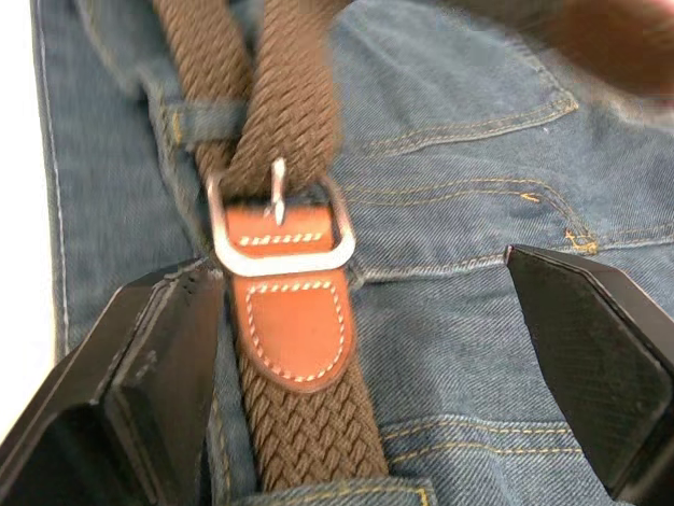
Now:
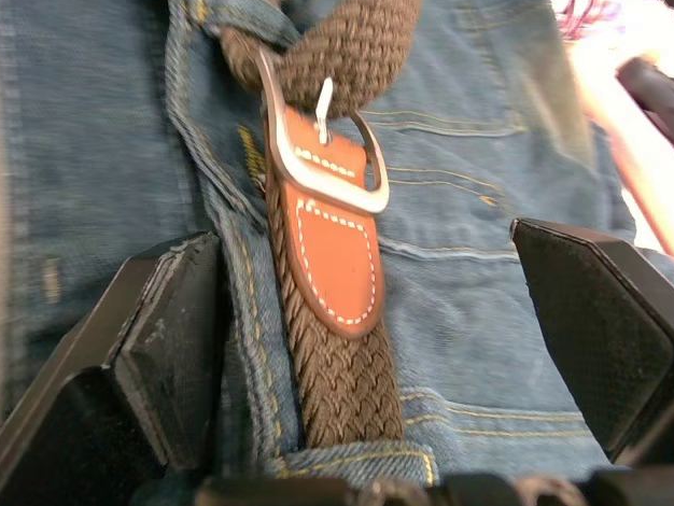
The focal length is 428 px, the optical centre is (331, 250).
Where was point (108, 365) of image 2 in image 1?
on the gripper
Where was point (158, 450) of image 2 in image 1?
on the gripper
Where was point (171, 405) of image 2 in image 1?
on the gripper
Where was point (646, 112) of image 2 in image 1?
out of view
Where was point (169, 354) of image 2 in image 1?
on the gripper
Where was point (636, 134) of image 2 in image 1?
out of view
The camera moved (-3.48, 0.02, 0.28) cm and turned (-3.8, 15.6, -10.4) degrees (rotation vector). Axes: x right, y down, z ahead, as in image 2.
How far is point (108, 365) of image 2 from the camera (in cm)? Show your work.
Same point in image 1: it moves with the camera, so can't triangulate
Depth by eye: about 5.5 cm
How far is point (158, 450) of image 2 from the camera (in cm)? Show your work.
Same point in image 1: it moves with the camera, so can't triangulate
Depth by eye: about 6.6 cm
